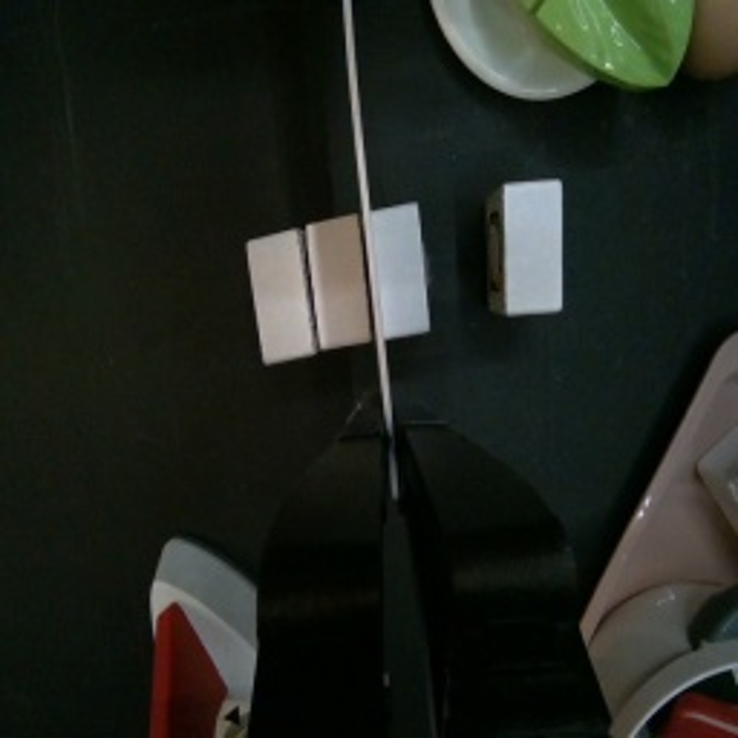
[request] How much distance lies between the point at 324,139 and the red-and-white toy seen at 203,621, point to point, in inches?
[reply] 6.7
[request] What is the depth value of the red-and-white toy seen at 203,621, in inches?
[reply] 8.0
[request] distance from camera to the point at 139,260, in inches?
[reply] 8.2
